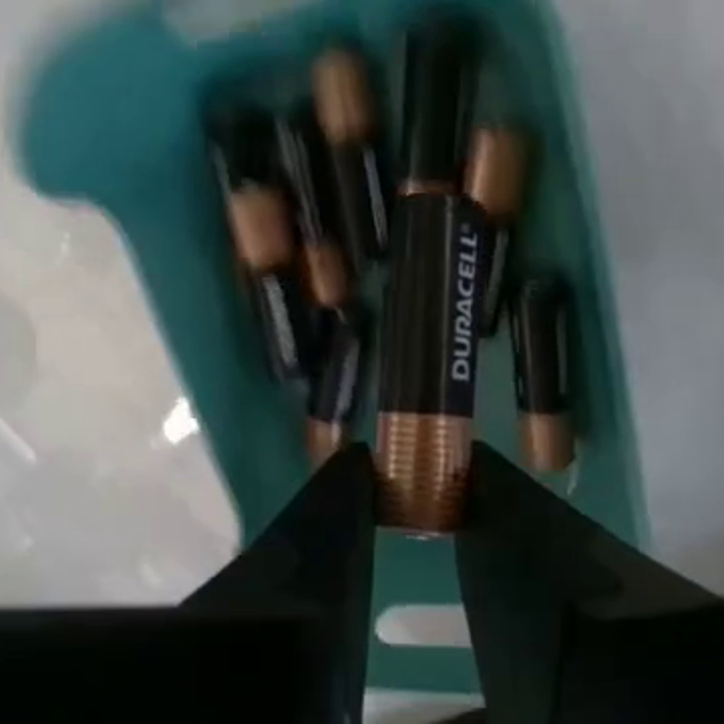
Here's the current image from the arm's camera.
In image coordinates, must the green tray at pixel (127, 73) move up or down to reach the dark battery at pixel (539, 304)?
down
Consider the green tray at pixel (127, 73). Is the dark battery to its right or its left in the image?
right
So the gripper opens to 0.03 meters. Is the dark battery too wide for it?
No
